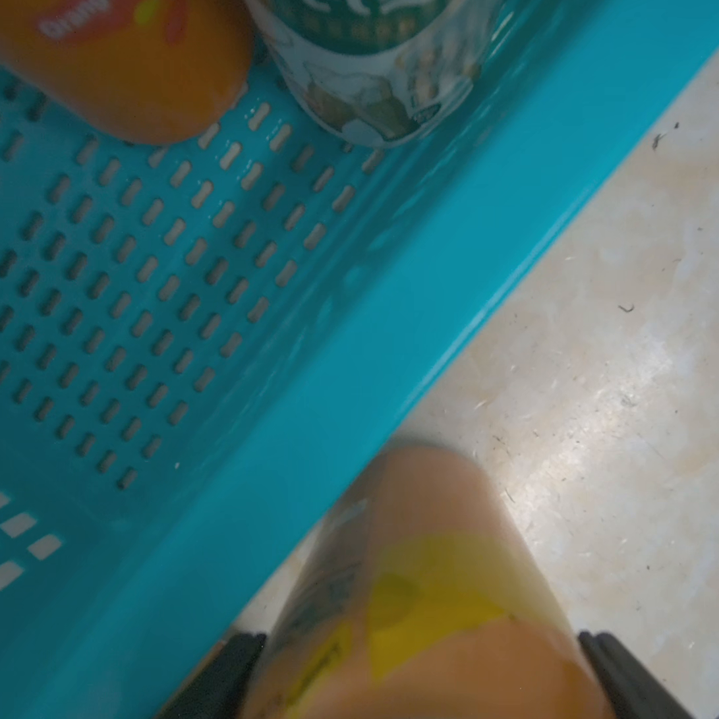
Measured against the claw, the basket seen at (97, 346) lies left.
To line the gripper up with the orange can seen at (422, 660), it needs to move 2 millimeters to the right.
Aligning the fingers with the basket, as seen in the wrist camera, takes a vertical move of 33 millimeters up.
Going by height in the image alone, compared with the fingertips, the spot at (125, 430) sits higher.
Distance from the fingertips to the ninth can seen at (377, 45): 111 millimeters.
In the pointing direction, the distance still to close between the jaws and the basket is 77 millimeters.
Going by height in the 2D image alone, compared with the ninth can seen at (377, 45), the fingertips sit lower.
